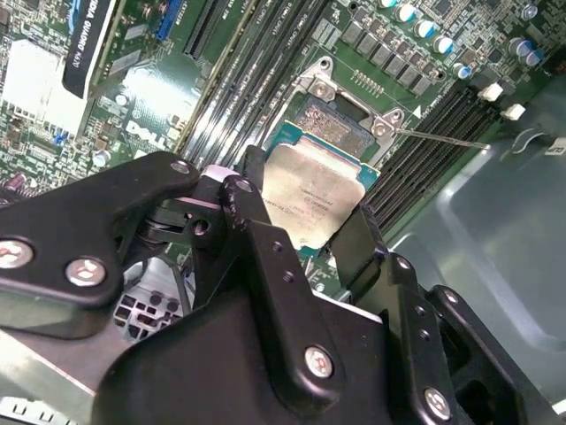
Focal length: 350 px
Input: What distance separates the spot at pixel (346, 150) from the camera? Report lengths in centimetres.
Output: 23.1cm
Input: Okay, the spot at pixel (286, 189) versus the spot at pixel (537, 26): which one's closer to the camera?
Output: the spot at pixel (286, 189)
Input: Need depth of the spot at pixel (403, 81) from the camera. Report lengths in centimetres.
Output: 20.4cm
